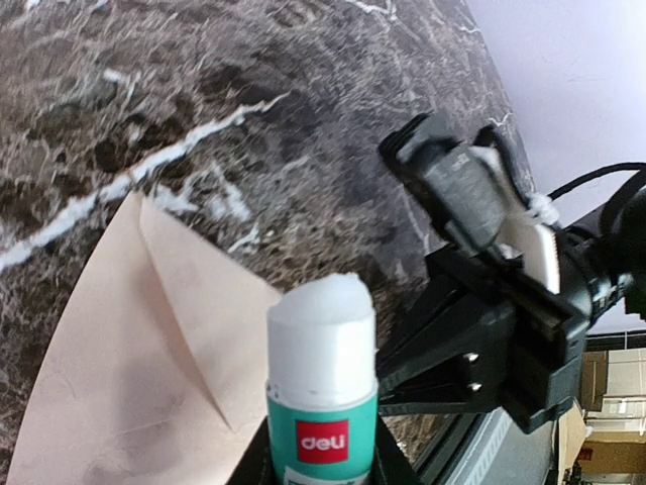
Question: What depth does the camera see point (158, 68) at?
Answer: 121mm

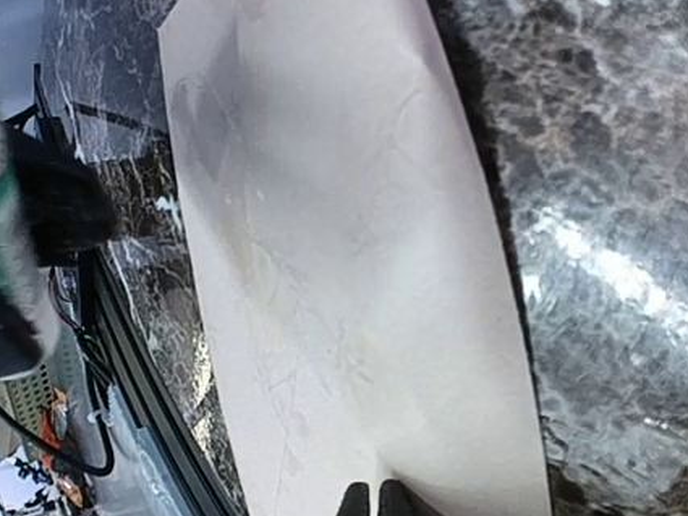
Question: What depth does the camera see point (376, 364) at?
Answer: 93mm

